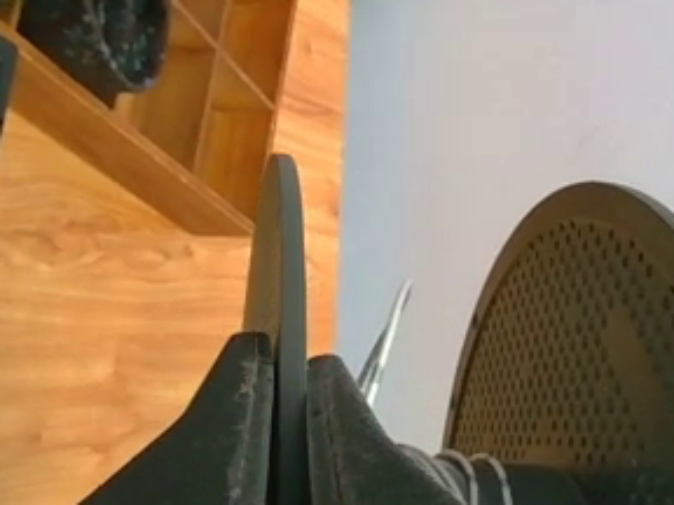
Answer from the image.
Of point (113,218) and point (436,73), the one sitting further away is point (436,73).
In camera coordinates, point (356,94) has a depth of 100.7 centimeters.
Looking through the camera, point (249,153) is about 66.9 centimeters away.
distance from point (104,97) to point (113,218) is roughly 11.2 centimeters
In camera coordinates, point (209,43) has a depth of 59.6 centimeters.
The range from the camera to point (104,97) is 48.9 centimeters.
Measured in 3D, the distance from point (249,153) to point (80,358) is 18.7 centimeters.
